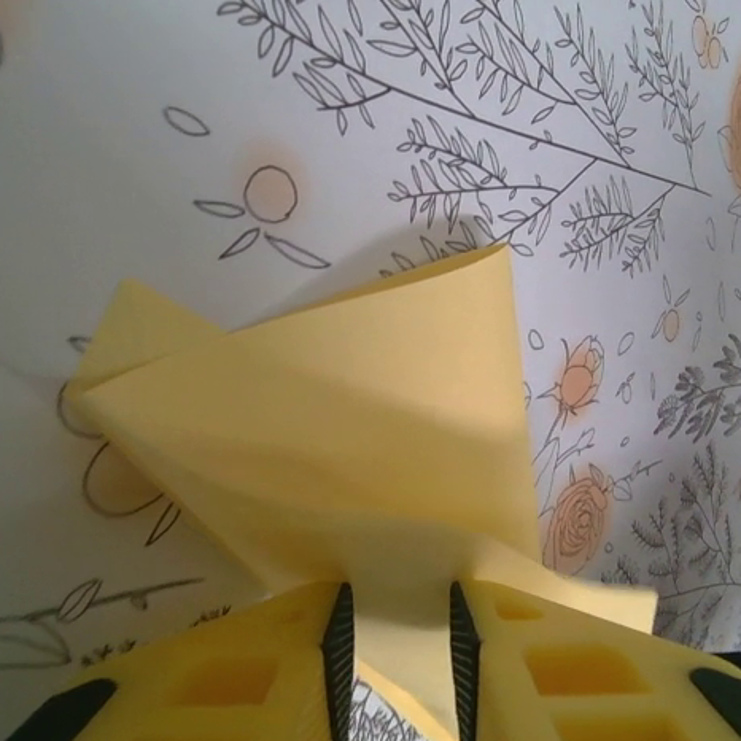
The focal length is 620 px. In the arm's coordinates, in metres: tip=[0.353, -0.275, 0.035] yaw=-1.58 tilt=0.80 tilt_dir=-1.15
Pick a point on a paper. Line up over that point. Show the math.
Paper: pixel (355, 412)
Where the gripper would land: (344, 576)
Error right in the picture ~ 0.003 m
Error up in the picture ~ 0.028 m
Picture right, in the arm's axes = (cos(yaw), sin(yaw)) = (cos(-1.58), sin(-1.58)) = (-0.009, -1.000)
Picture up, in the arm's axes = (-sin(yaw), cos(yaw)) = (1.000, -0.009)
Move = error right * picture right + error up * picture up = 0.003 * (-0.009, -1.000) + 0.028 * (1.000, -0.009) = (0.028, -0.003) m
New position = tip + move = (0.353, -0.275) + (0.028, -0.003) = (0.381, -0.278) m
Length of the move = sqrt(0.028**2 + (-0.003)**2) = 0.028 m
Lined up before the move (within 0.02 m)? 0.028 >= 0.02, so no
